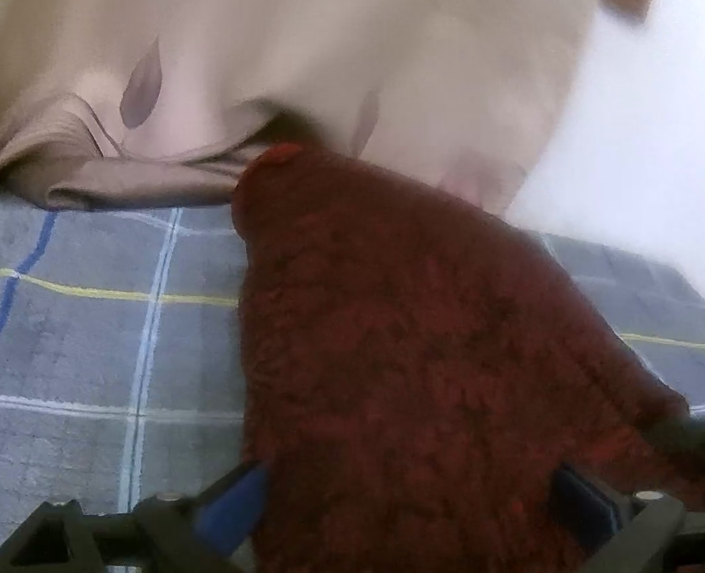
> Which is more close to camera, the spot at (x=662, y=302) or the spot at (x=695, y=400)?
The spot at (x=695, y=400)
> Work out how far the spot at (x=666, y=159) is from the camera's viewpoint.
0.596m
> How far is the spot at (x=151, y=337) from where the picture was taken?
0.284m
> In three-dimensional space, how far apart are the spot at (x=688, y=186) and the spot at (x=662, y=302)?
0.223m
